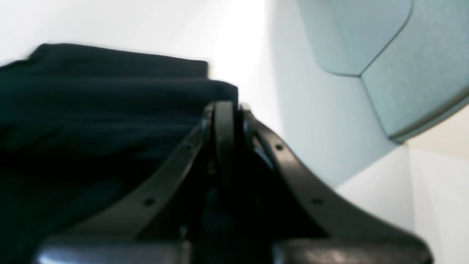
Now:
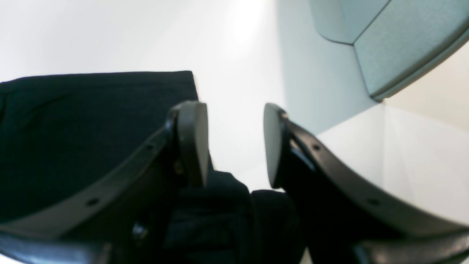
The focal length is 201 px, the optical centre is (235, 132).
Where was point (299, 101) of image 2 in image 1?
[305, 152]
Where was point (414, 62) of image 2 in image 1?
[441, 103]
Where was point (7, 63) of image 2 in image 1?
out of view
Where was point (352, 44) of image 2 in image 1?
[359, 76]
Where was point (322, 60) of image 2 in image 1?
[328, 98]
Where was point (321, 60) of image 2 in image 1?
[327, 98]
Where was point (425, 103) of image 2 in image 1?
[453, 139]
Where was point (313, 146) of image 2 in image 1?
on the gripper
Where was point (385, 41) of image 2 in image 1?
[400, 76]
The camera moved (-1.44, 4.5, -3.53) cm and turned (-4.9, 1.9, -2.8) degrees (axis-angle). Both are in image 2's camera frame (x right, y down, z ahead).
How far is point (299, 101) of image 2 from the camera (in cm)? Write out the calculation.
In image 1: (305, 152)
Lens distortion: small
Corrected for the turn = (305, 152) rotated by (4.9, -1.9, 2.8) degrees = (297, 138)
Disparity in y = 138 - 101 = 37 px
Pixels from centre = 138 - 132 = 6 px
Depth = (focal length · move down - pixels from centre · move ahead) / disparity = (201 · 4.5 - 6 · (-3.53)) / 37 = (904.5 - (-21.18)) / 37 = 925.68 / 37 = 25.0 cm
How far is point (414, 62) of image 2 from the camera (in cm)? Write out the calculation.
In image 1: (441, 103)
Lens distortion: small
Corrected for the turn = (441, 103) rotated by (4.9, -1.9, 2.8) degrees = (432, 96)
Disparity in y = 96 - 62 = 34 px
Pixels from centre = 96 - 132 = -36 px
Depth = (focal length · move down - pixels from centre · move ahead) / disparity = (201 · 4.5 - (-36) · (-3.53)) / 34 = (904.5 - 127.08) / 34 = 777.42 / 34 = 22.9 cm
